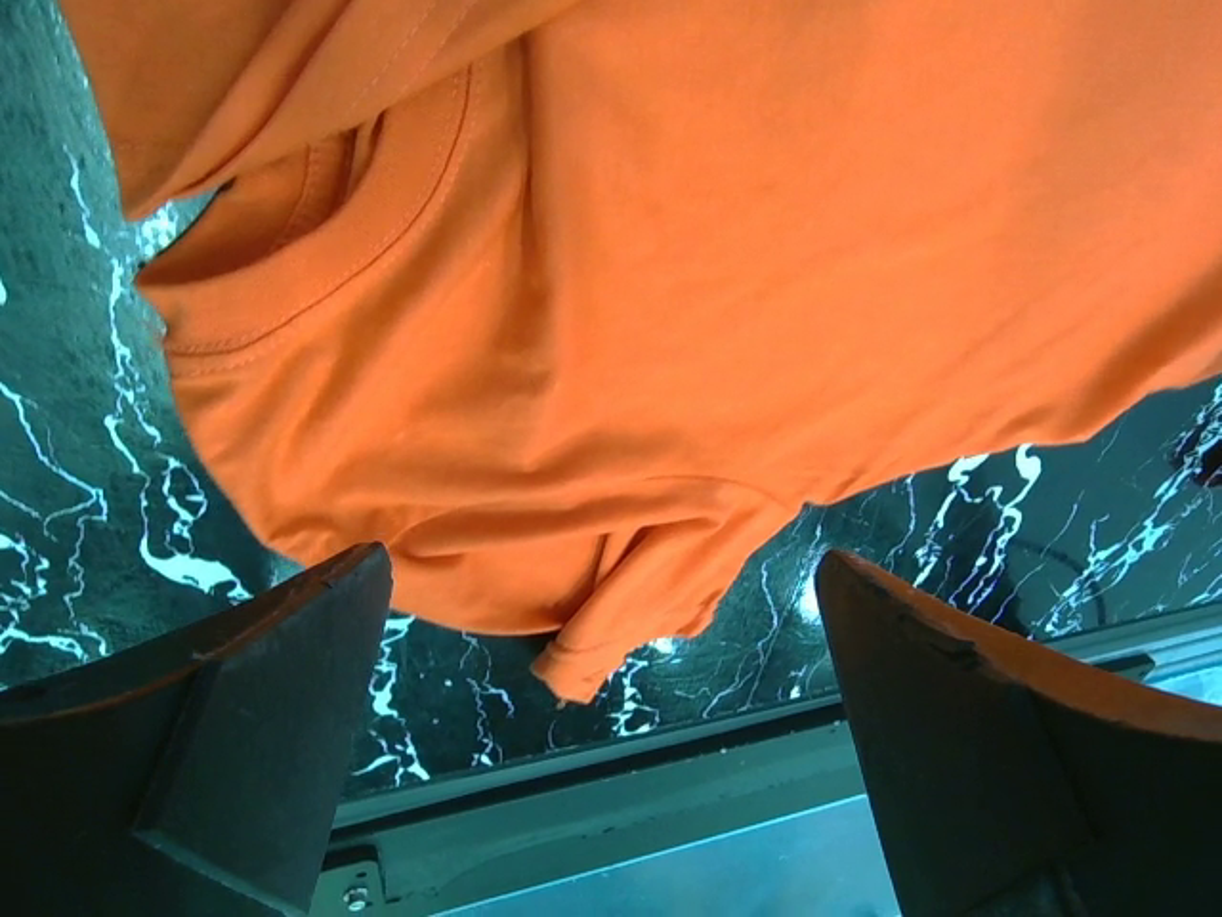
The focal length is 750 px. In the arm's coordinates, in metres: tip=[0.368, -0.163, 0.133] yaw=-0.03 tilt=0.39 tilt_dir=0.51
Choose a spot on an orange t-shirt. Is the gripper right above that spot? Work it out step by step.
Orange t-shirt: at (554, 291)
Where the gripper would land: (488, 310)
Error right in the image ≈ 0.022 m
Error up in the image ≈ 0.004 m
Image right, in the arm's axes = (cos(yaw), sin(yaw)) = (cos(-0.03), sin(-0.03)) = (1.000, -0.030)
Image up, in the arm's axes = (-sin(yaw), cos(yaw)) = (0.030, 1.000)
Move = error right × image right + error up × image up = 0.022 × (1.000, -0.030) + 0.004 × (0.030, 1.000) = (0.022, 0.003) m
Goal = tip + move = (0.368, -0.163) + (0.022, 0.003) = (0.390, -0.160) m
Length of the move = √(0.022² + 0.003²) = 0.022 m
Lined up (within 0.02 m)? 0.022 ≥ 0.02, so no
